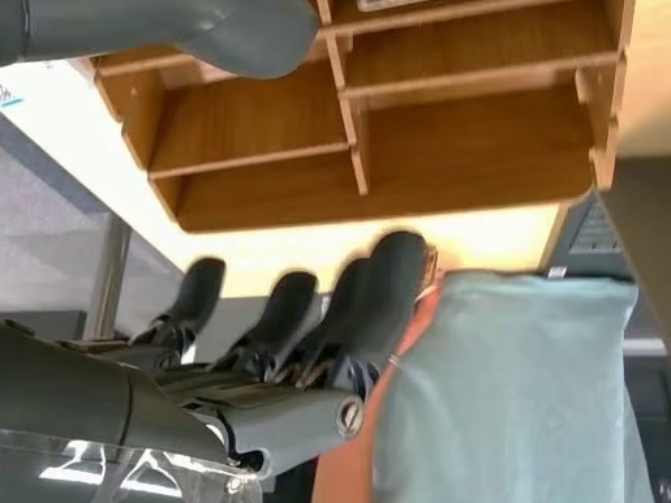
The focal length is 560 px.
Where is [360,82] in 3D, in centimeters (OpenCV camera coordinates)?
(0.9, -6.6, 22.1)

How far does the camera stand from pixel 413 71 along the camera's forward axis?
0.22 m

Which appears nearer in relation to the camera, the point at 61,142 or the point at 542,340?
the point at 61,142

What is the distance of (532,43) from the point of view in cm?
21.0

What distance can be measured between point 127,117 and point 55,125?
0.22 metres

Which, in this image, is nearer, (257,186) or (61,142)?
(257,186)

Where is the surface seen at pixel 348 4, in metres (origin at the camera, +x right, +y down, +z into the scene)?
(0.004, -0.088, 0.203)

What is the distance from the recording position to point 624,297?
610 millimetres

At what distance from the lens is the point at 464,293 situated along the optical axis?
0.63 metres

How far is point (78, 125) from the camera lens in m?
0.42

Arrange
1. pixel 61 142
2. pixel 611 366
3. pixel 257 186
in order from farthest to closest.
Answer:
pixel 611 366 > pixel 61 142 > pixel 257 186

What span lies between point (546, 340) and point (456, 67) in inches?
17.67

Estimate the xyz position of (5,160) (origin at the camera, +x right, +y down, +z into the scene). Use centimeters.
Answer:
(-107.2, -29.5, 176.5)

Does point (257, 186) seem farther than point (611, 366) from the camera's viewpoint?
No

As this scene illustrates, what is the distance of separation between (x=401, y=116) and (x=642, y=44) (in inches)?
6.80

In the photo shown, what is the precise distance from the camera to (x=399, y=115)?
277 mm

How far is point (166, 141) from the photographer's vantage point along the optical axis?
267 millimetres

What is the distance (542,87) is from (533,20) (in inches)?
2.19

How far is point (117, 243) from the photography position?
1.59 meters

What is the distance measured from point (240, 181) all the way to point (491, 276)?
1.387ft

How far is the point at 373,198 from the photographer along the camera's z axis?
259mm

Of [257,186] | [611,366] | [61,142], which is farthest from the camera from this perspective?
[611,366]

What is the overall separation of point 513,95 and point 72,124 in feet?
1.07
